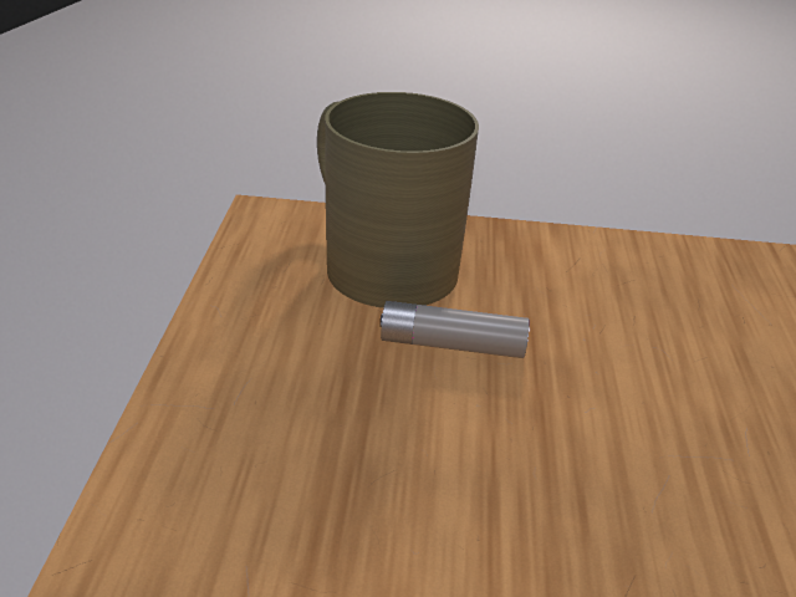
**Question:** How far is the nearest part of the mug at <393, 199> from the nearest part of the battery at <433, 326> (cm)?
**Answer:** 1.4

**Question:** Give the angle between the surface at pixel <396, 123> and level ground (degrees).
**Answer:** 89

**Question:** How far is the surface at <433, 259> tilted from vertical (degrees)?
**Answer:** 2

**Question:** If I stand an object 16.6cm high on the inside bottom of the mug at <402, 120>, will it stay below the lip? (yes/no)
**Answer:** No.

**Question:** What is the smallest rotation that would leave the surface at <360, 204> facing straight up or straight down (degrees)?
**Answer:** 89

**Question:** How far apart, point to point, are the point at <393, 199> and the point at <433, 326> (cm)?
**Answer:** 5.9

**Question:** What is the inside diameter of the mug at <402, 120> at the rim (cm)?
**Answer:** 6.8

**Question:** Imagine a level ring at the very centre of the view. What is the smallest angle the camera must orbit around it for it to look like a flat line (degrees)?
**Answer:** 34

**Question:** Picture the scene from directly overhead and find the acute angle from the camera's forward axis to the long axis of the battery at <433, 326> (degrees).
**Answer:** 84

